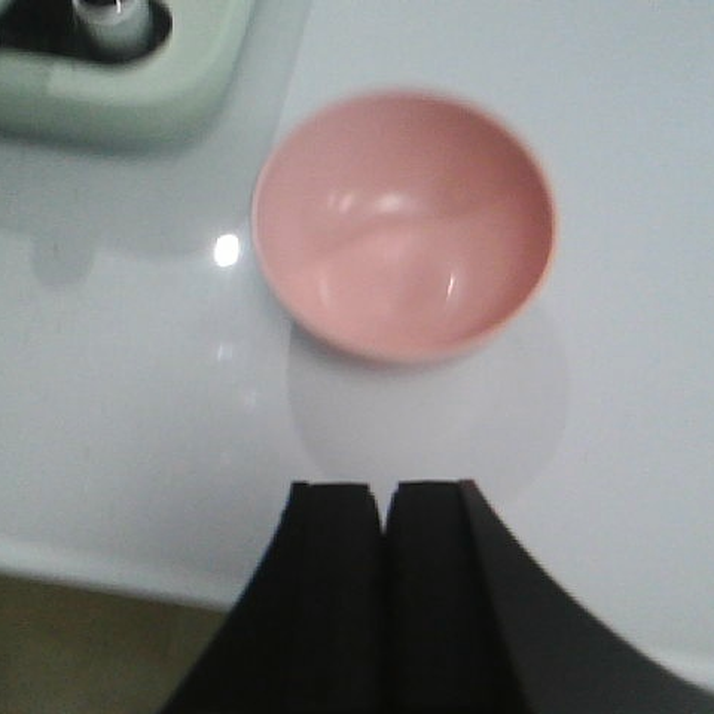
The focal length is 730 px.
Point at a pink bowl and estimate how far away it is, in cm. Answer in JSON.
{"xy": [402, 211], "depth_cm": 37.3}
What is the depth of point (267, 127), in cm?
41.9
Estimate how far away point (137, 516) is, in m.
0.319
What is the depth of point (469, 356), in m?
0.359
